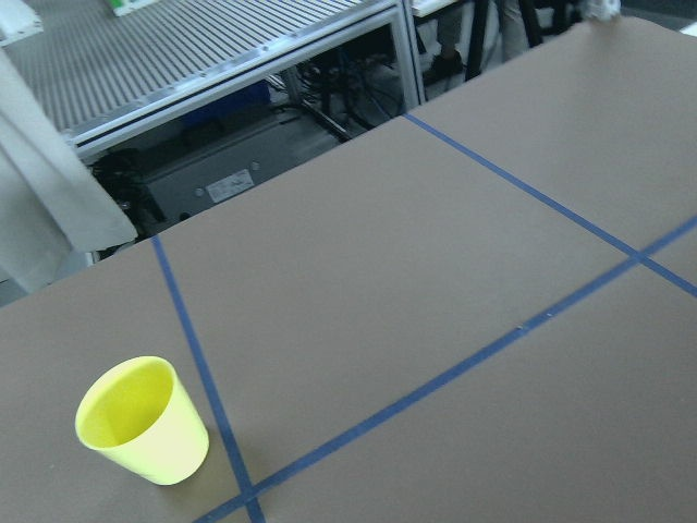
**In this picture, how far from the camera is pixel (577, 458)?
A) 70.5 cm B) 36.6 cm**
B)

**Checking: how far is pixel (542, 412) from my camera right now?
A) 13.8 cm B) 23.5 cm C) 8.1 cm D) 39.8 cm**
D)

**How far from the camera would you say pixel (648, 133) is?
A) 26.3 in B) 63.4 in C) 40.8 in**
A)

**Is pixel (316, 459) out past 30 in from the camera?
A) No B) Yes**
A)

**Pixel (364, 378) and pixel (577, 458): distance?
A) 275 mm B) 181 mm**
B)

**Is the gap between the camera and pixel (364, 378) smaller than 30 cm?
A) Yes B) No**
B)

